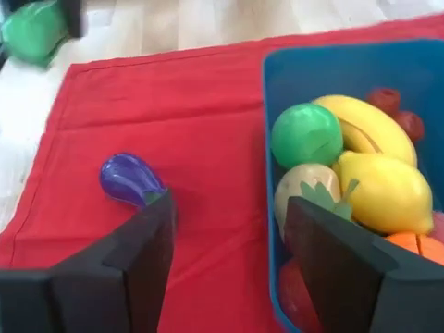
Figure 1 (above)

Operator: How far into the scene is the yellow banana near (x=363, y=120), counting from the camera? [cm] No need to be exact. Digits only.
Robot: 21
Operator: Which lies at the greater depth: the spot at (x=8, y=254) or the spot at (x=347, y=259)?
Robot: spot at (x=8, y=254)
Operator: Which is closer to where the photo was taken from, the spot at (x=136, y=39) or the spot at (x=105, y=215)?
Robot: spot at (x=105, y=215)
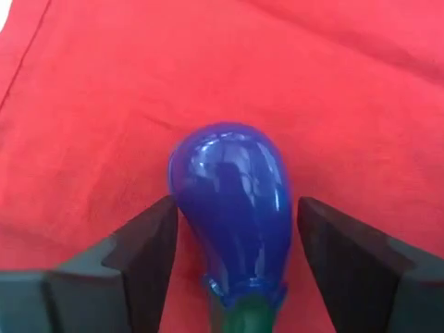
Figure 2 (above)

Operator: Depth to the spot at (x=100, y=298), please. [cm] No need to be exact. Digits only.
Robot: 5
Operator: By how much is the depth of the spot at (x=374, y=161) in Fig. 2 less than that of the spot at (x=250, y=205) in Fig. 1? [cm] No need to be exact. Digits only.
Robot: 10
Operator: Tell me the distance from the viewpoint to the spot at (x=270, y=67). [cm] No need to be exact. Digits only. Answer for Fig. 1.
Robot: 22
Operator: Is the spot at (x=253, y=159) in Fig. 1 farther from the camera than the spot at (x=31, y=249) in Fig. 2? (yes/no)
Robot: yes
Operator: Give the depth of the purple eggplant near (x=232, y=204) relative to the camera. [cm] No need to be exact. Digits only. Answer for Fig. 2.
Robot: 10
